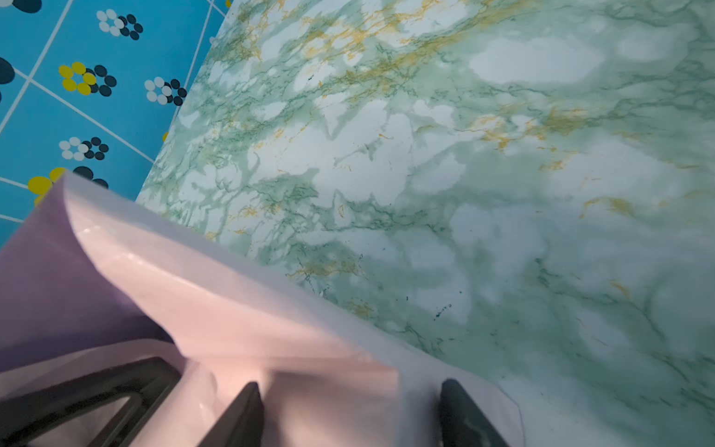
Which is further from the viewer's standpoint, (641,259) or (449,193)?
(449,193)

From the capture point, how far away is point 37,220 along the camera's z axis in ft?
0.296

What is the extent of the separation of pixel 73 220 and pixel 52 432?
8.2 centimetres

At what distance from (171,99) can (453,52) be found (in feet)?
1.878

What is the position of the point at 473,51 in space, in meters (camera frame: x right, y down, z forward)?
(0.092, -0.130, 0.250)

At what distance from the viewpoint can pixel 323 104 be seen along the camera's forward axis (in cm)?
33.0

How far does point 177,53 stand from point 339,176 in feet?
1.736

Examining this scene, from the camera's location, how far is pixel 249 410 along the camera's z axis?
0.269ft

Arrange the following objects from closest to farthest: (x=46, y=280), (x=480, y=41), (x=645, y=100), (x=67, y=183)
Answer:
(x=67, y=183), (x=46, y=280), (x=645, y=100), (x=480, y=41)

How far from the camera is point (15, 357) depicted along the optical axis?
99 mm

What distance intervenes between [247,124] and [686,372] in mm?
428

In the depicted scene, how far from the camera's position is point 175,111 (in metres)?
0.613

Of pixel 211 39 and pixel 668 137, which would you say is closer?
pixel 668 137

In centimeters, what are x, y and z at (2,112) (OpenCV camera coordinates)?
(-52.3, -15.2, 44.4)

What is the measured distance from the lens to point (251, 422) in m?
0.084

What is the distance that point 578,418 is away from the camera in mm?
152

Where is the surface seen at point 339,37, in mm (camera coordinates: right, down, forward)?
(-20, -199, 352)

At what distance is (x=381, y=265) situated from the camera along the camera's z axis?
0.768 ft

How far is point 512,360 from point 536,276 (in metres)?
0.046

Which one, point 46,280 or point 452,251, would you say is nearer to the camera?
point 46,280

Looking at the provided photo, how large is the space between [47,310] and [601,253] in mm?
242

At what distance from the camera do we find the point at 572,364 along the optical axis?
0.160 meters

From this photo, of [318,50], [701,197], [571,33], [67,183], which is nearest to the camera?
[67,183]
